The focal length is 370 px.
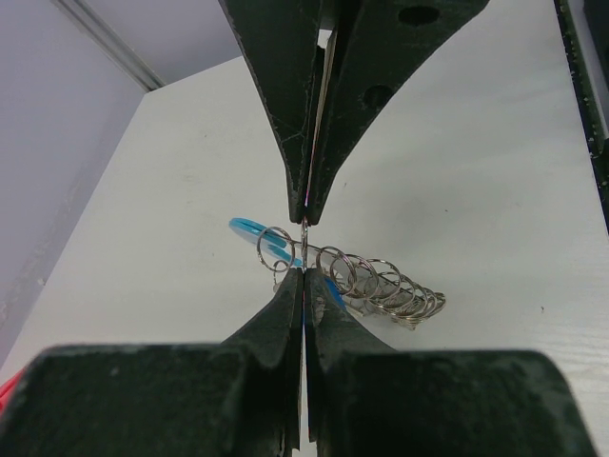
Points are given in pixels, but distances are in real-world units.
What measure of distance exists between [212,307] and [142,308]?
10.8cm

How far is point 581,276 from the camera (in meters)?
0.24

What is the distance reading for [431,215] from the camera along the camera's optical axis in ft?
1.04

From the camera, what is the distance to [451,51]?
16.02 inches

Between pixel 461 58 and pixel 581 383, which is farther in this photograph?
pixel 461 58

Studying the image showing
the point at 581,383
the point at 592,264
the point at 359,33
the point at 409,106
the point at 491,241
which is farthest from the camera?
the point at 409,106

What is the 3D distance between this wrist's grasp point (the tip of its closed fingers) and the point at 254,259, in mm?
244

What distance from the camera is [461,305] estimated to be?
10.62 inches

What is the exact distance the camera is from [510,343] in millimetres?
244

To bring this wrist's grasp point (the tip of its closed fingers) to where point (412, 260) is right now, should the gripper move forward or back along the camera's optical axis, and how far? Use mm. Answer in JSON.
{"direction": "forward", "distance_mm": 156}

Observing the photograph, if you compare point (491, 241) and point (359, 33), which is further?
point (491, 241)

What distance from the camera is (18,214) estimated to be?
56.9 cm

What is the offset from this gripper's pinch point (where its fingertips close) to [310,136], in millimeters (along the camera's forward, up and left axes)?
(-32, 48, -3)

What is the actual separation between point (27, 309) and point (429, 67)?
64.7 cm

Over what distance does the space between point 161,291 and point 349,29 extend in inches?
16.25

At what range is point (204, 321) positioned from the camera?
377 millimetres

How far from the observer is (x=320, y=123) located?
4.38 inches

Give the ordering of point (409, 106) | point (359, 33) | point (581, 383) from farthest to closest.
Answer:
point (409, 106) → point (581, 383) → point (359, 33)

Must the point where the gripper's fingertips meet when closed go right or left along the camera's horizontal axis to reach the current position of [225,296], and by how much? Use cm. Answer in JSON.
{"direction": "left", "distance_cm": 8.4}

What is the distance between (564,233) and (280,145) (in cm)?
23.9

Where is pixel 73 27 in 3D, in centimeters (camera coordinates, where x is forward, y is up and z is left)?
(67.2, 36.7, 43.3)

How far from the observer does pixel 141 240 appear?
50.2 cm

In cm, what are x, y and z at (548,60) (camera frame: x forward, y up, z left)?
(34.2, 15.6, -22.2)

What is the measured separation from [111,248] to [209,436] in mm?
568

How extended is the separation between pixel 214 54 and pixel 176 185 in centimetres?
34.2

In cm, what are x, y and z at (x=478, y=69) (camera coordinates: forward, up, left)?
(37.6, 16.1, -17.1)

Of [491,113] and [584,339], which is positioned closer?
[584,339]
